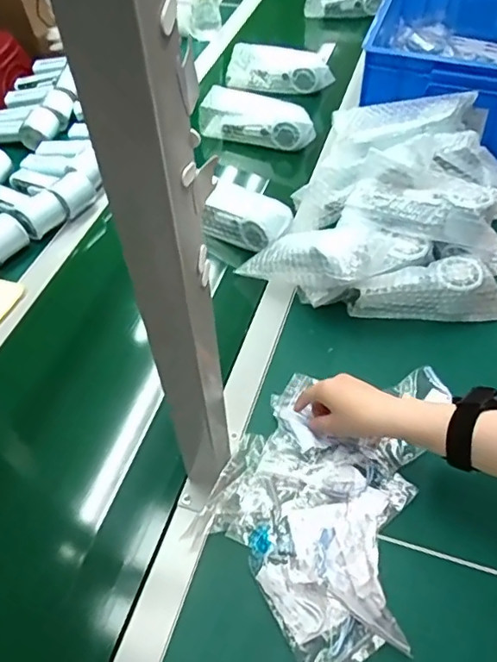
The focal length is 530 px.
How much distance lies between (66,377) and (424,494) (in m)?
0.532

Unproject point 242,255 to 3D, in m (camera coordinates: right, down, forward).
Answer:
(-0.010, -0.117, 0.819)

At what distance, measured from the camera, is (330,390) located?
54.8 cm

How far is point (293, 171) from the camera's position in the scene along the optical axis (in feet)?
3.224

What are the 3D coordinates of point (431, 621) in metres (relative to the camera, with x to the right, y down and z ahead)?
(0.177, 0.281, 0.510)

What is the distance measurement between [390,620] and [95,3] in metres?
0.509

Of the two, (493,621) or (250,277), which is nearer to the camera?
(493,621)

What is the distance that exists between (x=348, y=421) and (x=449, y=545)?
0.159 m

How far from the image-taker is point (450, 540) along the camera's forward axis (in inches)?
20.88

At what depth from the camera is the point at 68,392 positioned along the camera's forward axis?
81.2 centimetres

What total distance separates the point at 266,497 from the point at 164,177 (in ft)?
1.236

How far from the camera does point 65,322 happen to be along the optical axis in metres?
0.754

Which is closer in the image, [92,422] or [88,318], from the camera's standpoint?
[88,318]

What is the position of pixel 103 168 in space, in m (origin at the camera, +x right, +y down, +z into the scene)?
(-0.073, -0.082, 0.267)

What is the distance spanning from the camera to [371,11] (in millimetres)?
1258

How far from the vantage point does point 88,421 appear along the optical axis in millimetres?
852

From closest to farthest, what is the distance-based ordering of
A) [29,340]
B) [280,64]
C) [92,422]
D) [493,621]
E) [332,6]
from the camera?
[493,621], [29,340], [92,422], [280,64], [332,6]

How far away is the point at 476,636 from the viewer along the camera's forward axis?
499mm

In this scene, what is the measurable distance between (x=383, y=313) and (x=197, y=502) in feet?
1.069

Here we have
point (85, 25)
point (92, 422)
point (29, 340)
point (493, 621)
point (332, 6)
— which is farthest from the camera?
point (332, 6)

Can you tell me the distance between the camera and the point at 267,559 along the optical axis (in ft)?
1.683

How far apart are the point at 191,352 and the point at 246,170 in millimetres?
745
